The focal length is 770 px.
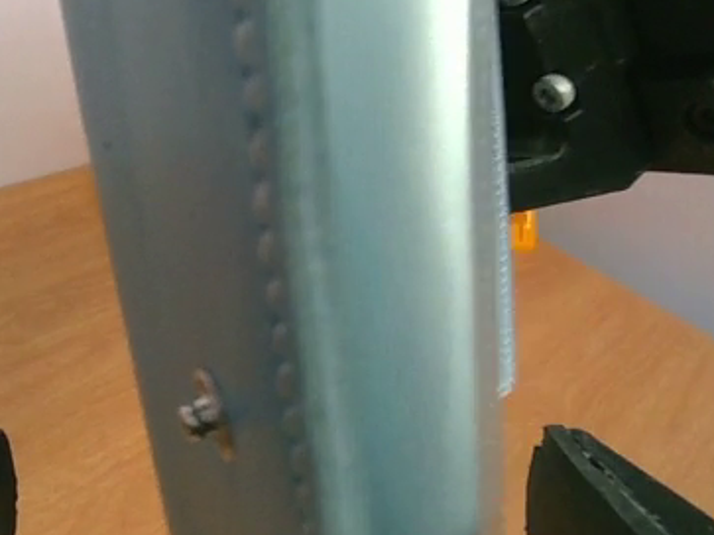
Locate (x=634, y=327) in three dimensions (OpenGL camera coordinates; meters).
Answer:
(0.259, -0.055, -0.769)

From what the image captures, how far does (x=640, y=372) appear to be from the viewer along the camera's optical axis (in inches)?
28.01

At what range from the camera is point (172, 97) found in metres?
0.08

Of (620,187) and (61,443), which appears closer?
(620,187)

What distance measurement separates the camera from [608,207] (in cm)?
84.9

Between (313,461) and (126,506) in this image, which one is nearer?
(313,461)

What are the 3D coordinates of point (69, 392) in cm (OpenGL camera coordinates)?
(-19.7, -8.6, -51.8)

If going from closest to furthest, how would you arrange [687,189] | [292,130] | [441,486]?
1. [292,130]
2. [441,486]
3. [687,189]

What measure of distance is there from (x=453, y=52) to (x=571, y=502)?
0.05m

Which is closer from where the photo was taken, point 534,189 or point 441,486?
point 441,486

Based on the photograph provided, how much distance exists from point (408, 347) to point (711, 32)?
0.09m

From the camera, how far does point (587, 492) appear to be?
89 millimetres

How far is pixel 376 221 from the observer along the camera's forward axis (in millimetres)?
77

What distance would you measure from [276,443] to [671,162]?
10.2cm

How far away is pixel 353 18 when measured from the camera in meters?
0.07

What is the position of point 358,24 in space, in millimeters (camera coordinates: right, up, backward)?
(0, 22, -69)

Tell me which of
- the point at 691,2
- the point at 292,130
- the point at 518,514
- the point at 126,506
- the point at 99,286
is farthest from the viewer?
the point at 99,286

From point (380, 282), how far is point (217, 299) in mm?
17

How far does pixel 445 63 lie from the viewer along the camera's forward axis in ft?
0.24

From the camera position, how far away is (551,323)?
2.423 ft

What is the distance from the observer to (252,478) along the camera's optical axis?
0.288 ft

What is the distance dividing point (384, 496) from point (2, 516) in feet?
0.16

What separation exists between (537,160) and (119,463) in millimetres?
412
